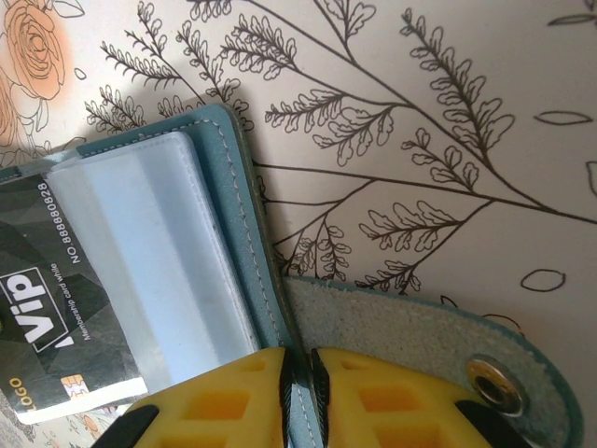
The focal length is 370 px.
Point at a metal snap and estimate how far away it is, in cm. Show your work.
Position in the image: (492, 380)
Opposite edges: (470, 359), (523, 411)
Size in pixels = √((523 - 470)² + (411 - 359)²) = 74 px
True size ≈ 1.3 cm
Distance = focal length · true size / size in pixels = 370 · 1.3 / 74 = 6.5 cm
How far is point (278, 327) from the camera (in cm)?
8.9
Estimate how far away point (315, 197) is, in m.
0.076
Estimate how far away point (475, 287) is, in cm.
6.6
